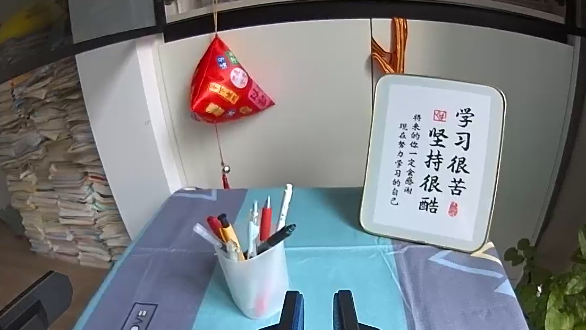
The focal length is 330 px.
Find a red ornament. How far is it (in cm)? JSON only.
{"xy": [223, 92], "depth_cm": 61.7}
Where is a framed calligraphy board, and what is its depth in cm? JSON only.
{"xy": [436, 133], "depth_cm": 43.6}
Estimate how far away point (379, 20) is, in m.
0.61
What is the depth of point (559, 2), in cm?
53.0
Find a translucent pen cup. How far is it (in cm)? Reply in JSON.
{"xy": [256, 282], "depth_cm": 33.9}
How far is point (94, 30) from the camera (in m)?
0.46
